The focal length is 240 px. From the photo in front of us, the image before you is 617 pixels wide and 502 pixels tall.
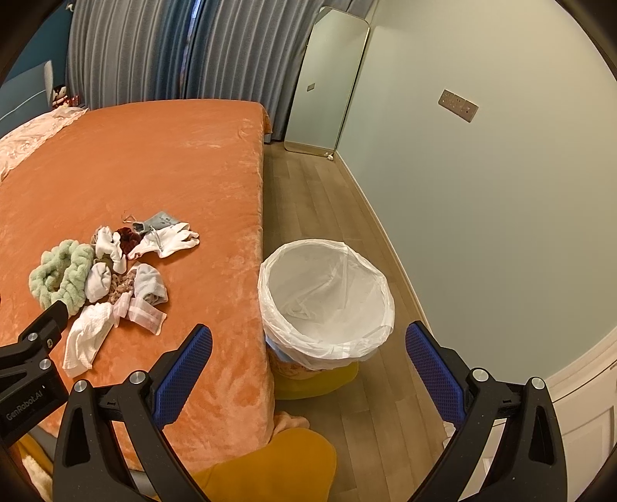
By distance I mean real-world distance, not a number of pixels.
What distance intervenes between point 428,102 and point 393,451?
1.617 m

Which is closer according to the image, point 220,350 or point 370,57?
point 220,350

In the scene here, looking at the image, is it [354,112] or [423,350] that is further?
[354,112]

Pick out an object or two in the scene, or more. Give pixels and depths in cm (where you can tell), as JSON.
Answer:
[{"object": "mirror", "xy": [327, 82]}, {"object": "bin", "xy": [327, 301], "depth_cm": 58.7}]

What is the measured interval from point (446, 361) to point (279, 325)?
0.286 m

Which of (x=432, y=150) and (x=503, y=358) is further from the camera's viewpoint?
(x=432, y=150)

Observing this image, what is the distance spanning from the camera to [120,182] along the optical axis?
51.1 cm

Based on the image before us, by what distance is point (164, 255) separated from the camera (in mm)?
389

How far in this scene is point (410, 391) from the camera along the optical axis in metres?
0.836

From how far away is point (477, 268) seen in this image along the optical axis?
77.3 cm

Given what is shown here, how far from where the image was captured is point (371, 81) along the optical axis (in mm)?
1445

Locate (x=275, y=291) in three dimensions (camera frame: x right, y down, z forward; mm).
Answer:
(-75, 69, 520)

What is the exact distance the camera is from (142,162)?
0.595 metres

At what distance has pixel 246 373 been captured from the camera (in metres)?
0.316

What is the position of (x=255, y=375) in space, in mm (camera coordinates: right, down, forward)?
(-81, 172, 320)

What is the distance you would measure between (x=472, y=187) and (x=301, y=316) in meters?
0.837

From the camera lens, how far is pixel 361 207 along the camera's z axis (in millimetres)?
1624

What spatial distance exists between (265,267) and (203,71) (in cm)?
196.0
